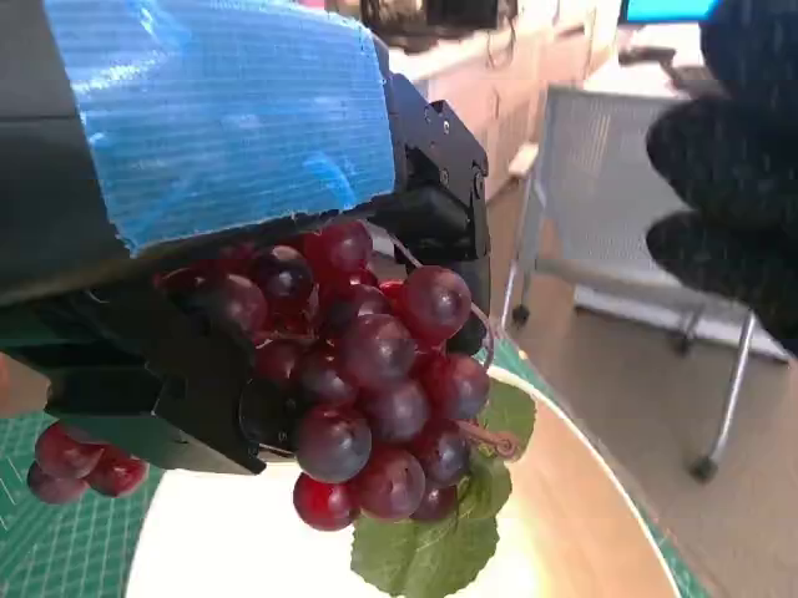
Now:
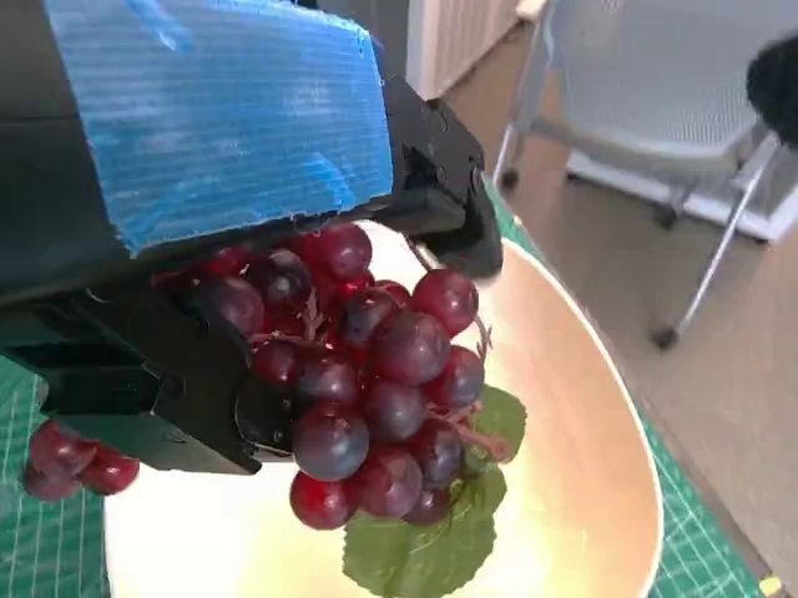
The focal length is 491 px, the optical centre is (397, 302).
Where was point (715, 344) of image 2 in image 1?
[757, 473]
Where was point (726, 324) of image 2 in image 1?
[764, 451]
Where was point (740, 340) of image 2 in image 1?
[783, 468]
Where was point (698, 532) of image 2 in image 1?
out of view
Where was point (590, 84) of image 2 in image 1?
[582, 225]
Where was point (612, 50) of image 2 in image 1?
[598, 196]
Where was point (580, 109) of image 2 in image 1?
[576, 247]
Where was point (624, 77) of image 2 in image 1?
[612, 218]
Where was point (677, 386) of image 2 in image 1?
[725, 523]
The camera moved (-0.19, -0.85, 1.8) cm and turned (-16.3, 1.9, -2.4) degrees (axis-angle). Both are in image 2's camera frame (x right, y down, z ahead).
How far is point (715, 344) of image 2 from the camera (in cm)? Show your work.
Same point in image 1: (757, 473)
Lens distortion: small
With the camera's turn undone = (757, 473) rotated by (16.3, -1.9, 2.4) degrees = (709, 338)
Disparity in x = 709 - 715 = -6 px, too small to triangulate
Estimated depth ≈ 120.1 cm
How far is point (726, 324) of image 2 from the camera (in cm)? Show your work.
Same point in image 1: (764, 451)
Lens distortion: small
With the camera's turn undone = (764, 451) rotated by (16.3, -1.9, 2.4) degrees = (720, 319)
Disparity in x = 720 - 726 = -6 px, too small to triangulate
Estimated depth ≈ 124.4 cm
